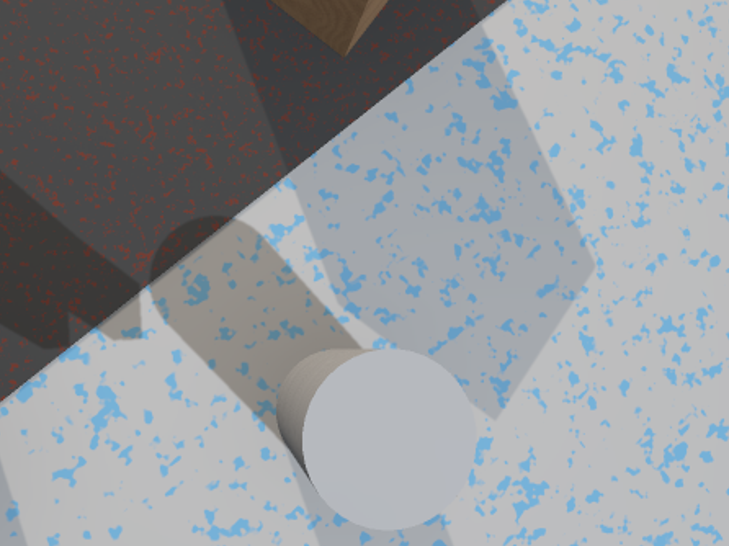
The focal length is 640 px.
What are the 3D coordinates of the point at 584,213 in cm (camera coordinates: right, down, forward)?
(8.0, -2.2, 24.3)

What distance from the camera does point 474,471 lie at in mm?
222

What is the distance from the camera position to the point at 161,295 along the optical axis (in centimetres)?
20.6

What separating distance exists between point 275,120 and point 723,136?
17.3 cm

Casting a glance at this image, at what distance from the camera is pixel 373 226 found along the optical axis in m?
0.225

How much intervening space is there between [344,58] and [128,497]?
165mm

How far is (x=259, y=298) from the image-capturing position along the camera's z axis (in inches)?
8.39

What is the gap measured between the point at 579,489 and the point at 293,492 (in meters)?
0.102

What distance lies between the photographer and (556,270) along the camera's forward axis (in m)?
0.238

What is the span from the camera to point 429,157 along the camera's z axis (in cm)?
23.2

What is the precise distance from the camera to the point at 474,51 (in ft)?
0.790

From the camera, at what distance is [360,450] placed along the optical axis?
0.472 feet

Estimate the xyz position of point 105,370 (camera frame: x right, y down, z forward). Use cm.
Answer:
(-8.3, 3.1, 19.9)
